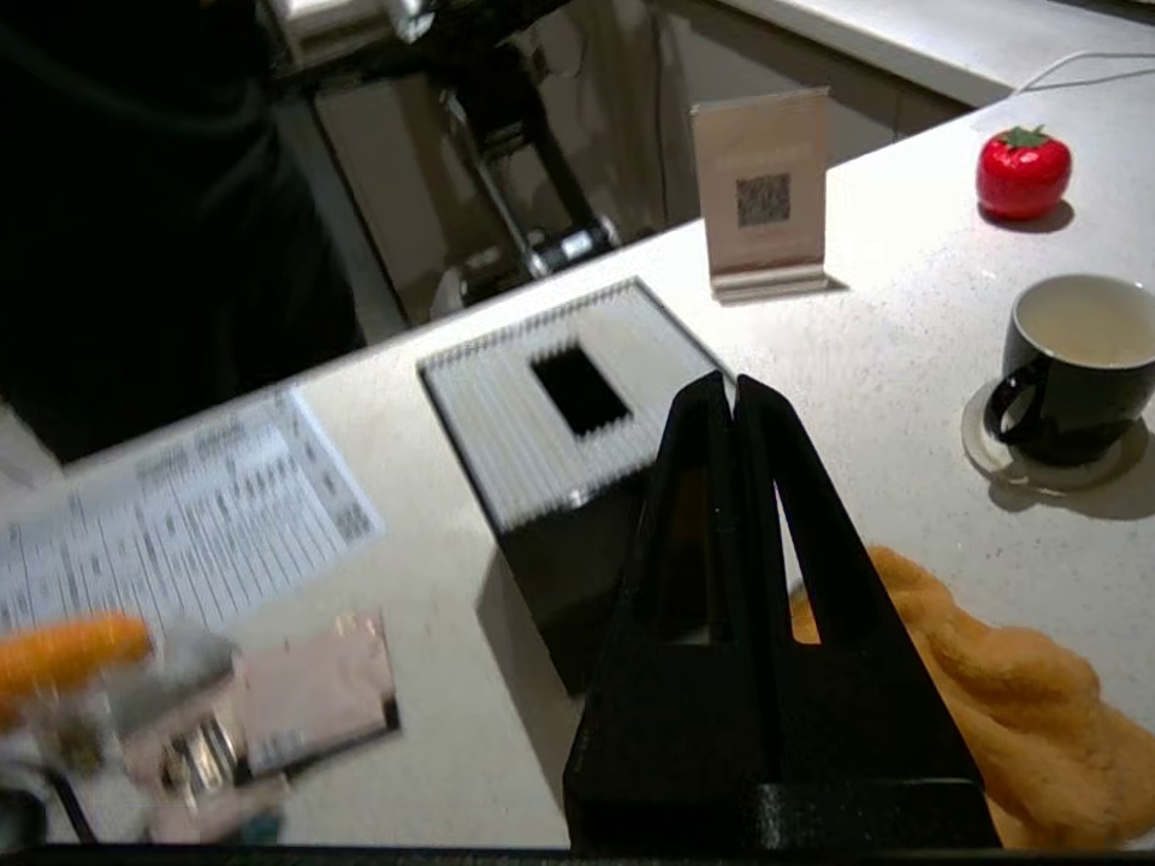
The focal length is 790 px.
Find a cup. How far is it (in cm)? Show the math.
Location: (1091, 338)
Endpoints: (1056, 464), (1108, 277)
Span in the image = √((1108 − 1056)² + (464 − 277)²) = 194 px
True span ≈ 11.8 cm
Distance = focal length × true span / span in the image = 790 × 11.8 / 194 = 48.1 cm
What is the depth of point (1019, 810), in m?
0.346
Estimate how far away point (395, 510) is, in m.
0.545
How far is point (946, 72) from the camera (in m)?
0.939
